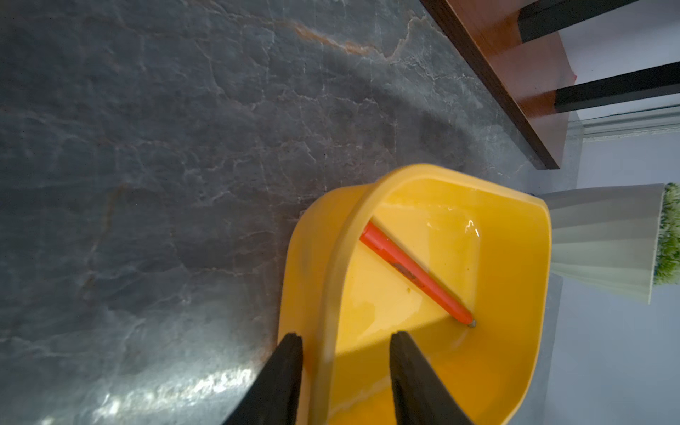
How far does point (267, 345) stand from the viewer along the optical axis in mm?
133

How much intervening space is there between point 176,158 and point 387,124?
0.131 m

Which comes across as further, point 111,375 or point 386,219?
point 386,219

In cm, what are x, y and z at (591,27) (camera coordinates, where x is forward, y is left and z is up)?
(32.8, -34.4, 23.6)

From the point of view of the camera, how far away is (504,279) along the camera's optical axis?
0.227 m

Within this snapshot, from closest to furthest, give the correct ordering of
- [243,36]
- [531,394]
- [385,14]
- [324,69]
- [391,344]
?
[391,344] → [243,36] → [324,69] → [385,14] → [531,394]

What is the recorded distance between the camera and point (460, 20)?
0.192 meters

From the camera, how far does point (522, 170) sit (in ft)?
1.112

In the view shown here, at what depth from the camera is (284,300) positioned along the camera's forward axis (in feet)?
0.431

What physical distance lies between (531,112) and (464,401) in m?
0.311

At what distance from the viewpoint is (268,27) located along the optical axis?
120 millimetres

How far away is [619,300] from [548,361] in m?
0.181

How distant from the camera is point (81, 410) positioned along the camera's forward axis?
0.091 m

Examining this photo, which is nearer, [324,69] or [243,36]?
[243,36]

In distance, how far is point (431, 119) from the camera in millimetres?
204

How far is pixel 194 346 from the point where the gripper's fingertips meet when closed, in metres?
0.072

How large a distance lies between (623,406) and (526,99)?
0.611 meters

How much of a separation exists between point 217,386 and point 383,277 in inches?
4.54

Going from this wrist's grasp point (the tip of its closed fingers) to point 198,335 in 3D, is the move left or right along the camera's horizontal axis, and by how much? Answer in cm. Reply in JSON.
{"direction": "left", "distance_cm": 6.8}

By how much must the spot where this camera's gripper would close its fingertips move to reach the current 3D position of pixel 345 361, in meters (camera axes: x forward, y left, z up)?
(0.066, -0.002, -0.045)

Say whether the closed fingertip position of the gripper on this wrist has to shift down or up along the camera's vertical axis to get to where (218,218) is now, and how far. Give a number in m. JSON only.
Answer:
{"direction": "up", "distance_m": 0.046}

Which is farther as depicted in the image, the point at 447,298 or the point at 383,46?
the point at 447,298

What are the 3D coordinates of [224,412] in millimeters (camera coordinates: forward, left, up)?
(122, 60, -97)

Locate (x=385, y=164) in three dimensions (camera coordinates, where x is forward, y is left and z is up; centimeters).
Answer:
(17.5, -3.2, 3.1)

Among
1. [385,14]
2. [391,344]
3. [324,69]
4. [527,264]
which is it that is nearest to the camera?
[391,344]

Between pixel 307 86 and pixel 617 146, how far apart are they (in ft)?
2.466

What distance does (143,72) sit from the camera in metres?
0.094
